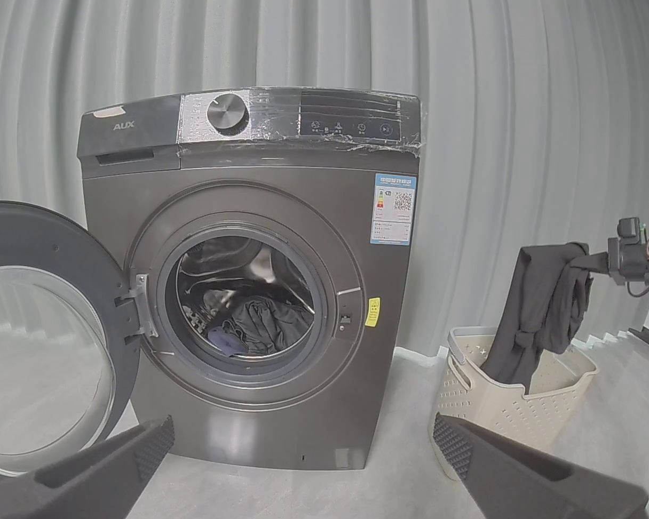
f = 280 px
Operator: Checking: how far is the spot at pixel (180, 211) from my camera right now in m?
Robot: approximately 0.428 metres
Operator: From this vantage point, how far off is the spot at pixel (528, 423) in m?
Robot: approximately 0.511 metres
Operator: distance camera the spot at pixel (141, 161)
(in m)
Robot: approximately 0.388 metres
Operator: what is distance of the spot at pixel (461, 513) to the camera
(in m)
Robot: approximately 0.481 metres
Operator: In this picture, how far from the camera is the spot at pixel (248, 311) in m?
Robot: approximately 0.663 metres
